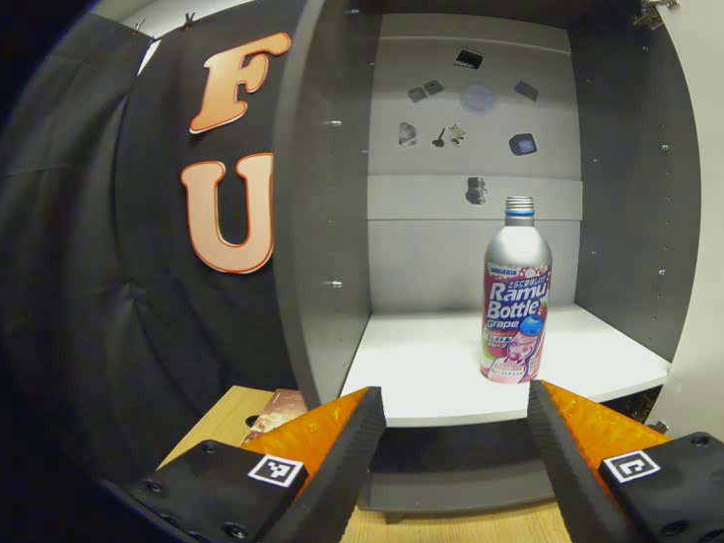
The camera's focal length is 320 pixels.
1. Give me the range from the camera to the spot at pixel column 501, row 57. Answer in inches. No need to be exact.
It's about 15 inches away.
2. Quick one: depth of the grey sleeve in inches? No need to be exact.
I can't find the grey sleeve in this picture.
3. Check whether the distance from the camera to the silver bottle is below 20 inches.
yes
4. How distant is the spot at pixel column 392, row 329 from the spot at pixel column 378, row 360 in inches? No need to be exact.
Approximately 4 inches.
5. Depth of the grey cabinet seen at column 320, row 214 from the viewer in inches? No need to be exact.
Maybe 10 inches.
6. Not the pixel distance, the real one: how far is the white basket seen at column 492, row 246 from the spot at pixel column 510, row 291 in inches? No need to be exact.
I can't find the white basket in this picture.
